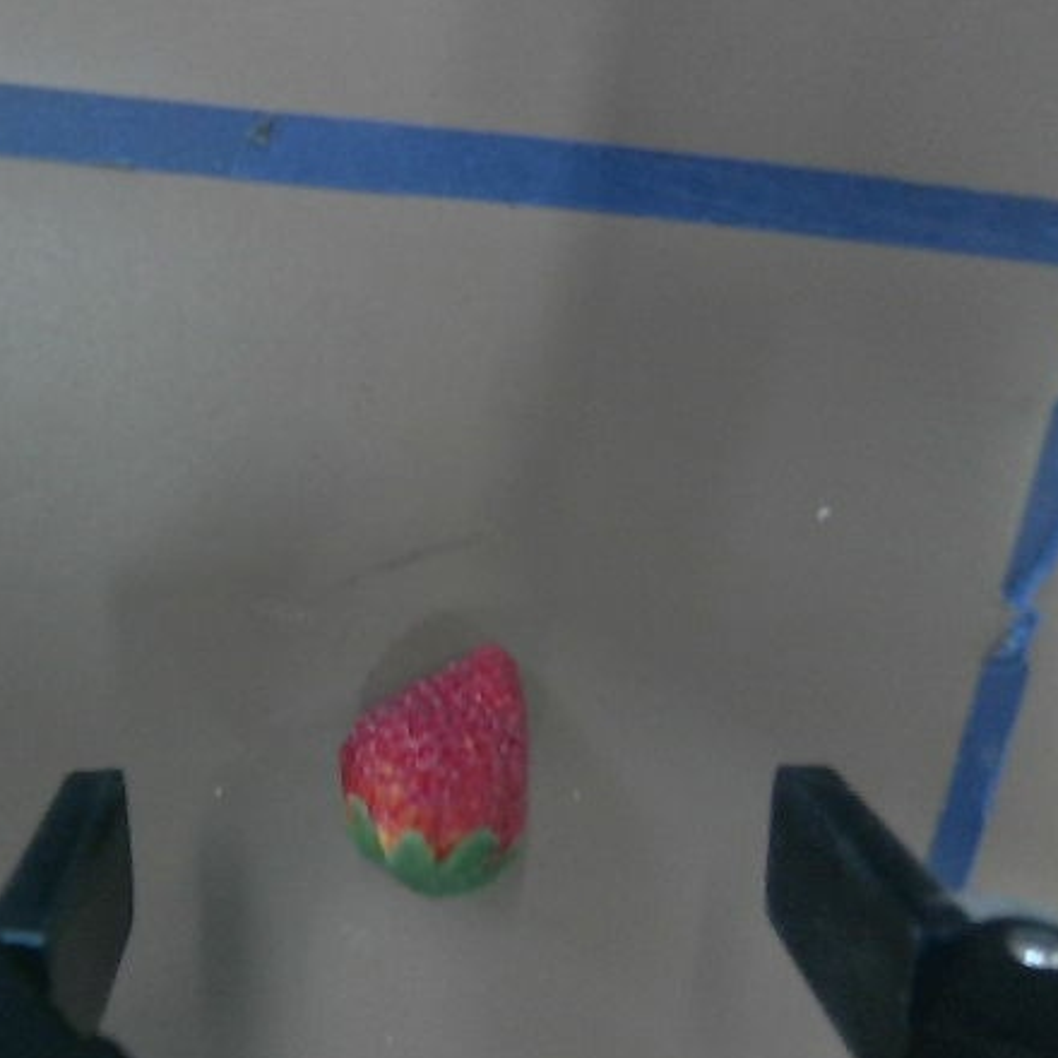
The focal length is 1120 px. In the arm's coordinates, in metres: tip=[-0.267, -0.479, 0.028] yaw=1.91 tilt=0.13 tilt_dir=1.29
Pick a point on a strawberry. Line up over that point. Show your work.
Strawberry: at (434, 758)
Going straight down, the gripper lands at: (435, 768)
Gap right in the picture ≈ 0.000 m
Gap up in the picture ≈ 0.001 m
Picture right, in the arm's axes = (cos(yaw), sin(yaw)) = (cos(1.91), sin(1.91)) = (-0.333, 0.943)
Picture up, in the arm's axes = (-sin(yaw), cos(yaw)) = (-0.943, -0.333)
Move = gap right × picture right + gap up × picture up = 0.000 × (-0.333, 0.943) + 0.001 × (-0.943, -0.333) = (-0.001, 0.000) m
New position = tip + move = (-0.267, -0.479) + (-0.001, 0.000) = (-0.268, -0.479) m
Distance to move = √((-0.001)² + 0.000²) = 0.001 m
Lined up to begin with (within 0.02 m)? 0.001 < 0.02, so yes
